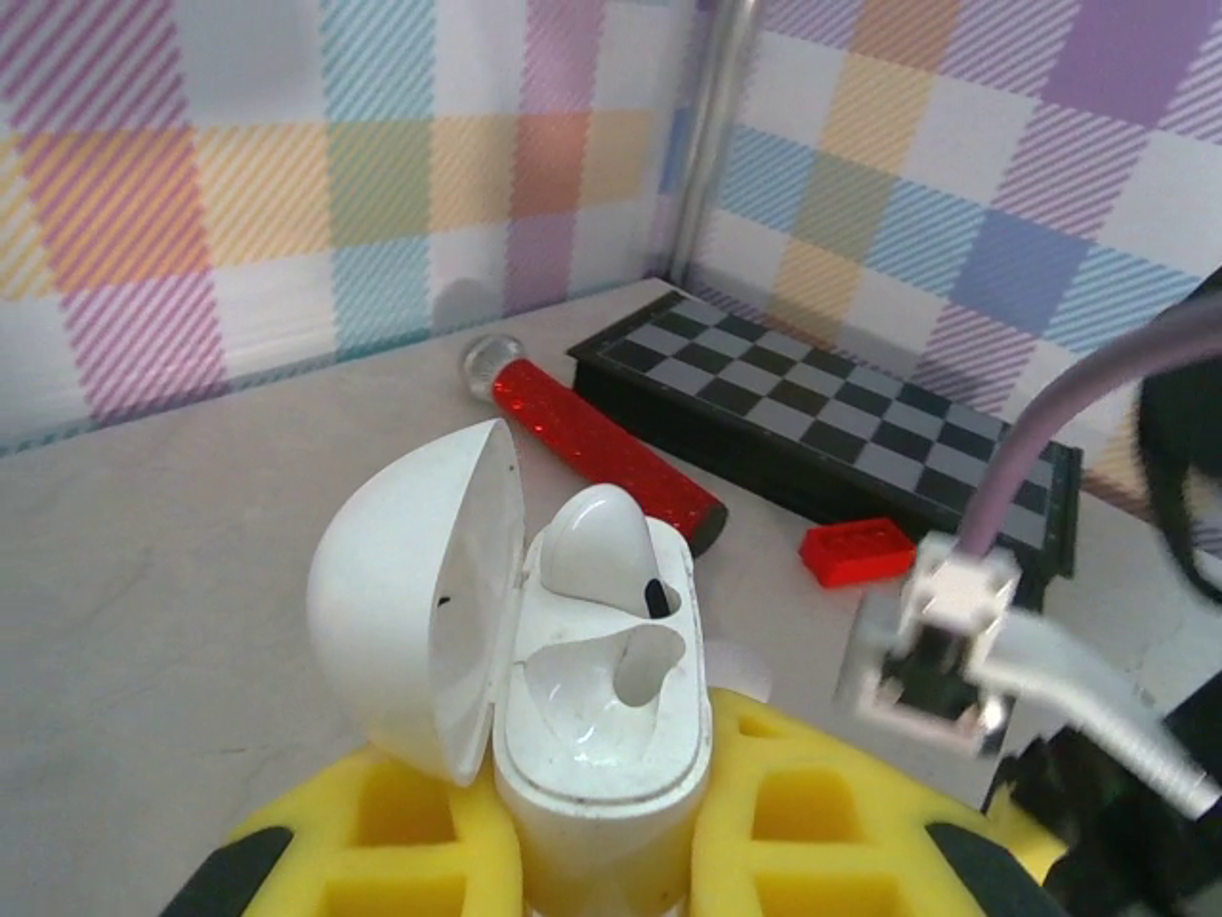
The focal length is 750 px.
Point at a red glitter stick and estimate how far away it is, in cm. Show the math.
Position in the image: (596, 447)
Edges: (572, 468), (608, 421)
Span in the image = √((608 − 572)² + (468 − 421)²) = 59 px
Actual span ≈ 3.8 cm
Depth = focal length × actual span / span in the image = 750 × 3.8 / 59 = 48.3 cm
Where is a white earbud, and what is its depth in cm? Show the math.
Position in the image: (596, 554)
Edges: (547, 529), (656, 559)
Span in the image = √((656 − 547)² + (559 − 529)²) = 113 px
Actual span ≈ 1.3 cm
Depth = focal length × actual span / span in the image = 750 × 1.3 / 113 = 8.6 cm
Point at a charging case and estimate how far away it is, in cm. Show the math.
Position in the image: (447, 648)
Edges: (372, 480), (693, 809)
Span in the image = √((693 − 372)² + (809 − 480)²) = 460 px
Actual span ≈ 4.1 cm
Depth = focal length × actual span / span in the image = 750 × 4.1 / 460 = 6.7 cm
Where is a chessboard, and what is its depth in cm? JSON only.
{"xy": [808, 428], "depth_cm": 52.2}
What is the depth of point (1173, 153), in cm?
56.0
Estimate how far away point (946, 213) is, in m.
0.679
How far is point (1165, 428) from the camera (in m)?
0.136
